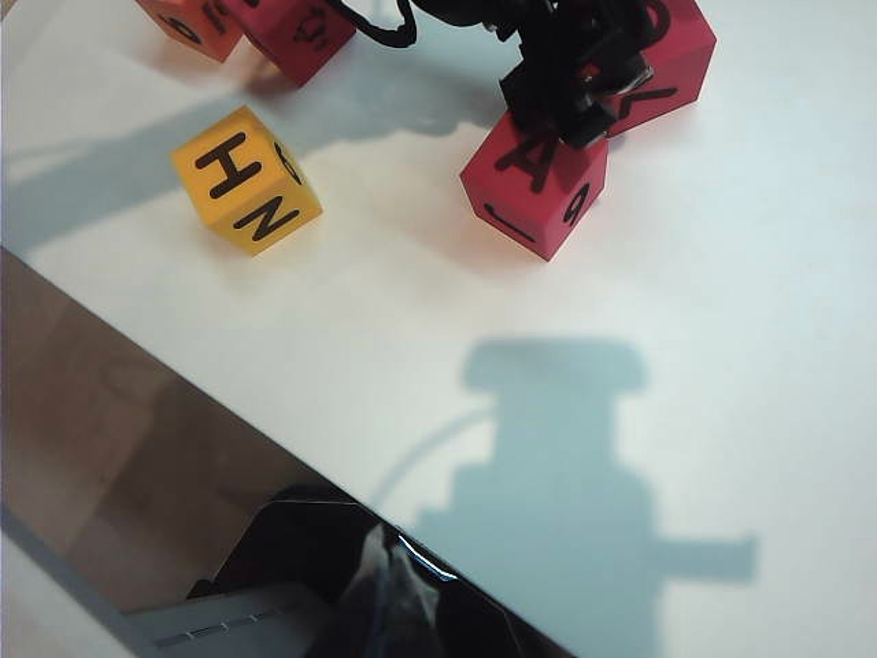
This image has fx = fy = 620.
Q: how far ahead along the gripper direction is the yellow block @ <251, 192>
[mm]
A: Something like 243 millimetres.
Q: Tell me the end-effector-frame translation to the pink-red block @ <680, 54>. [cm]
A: Go 11 centimetres right, 4 centimetres up and 25 centimetres forward.
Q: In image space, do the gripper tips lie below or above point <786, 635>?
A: The gripper tips appear above point <786, 635> in the photo.
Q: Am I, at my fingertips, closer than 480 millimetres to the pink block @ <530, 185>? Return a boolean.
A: True
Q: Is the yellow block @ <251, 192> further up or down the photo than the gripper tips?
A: The yellow block @ <251, 192> is further up in the photo.
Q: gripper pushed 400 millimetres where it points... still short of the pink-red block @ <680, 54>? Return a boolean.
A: False
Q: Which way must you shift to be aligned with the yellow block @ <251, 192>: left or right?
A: I'd say left.
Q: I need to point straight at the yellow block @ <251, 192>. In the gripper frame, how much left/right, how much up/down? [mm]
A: The sideways and vertical offset from the gripper's axis to the yellow block @ <251, 192> is 96 millimetres left and 26 millimetres down.
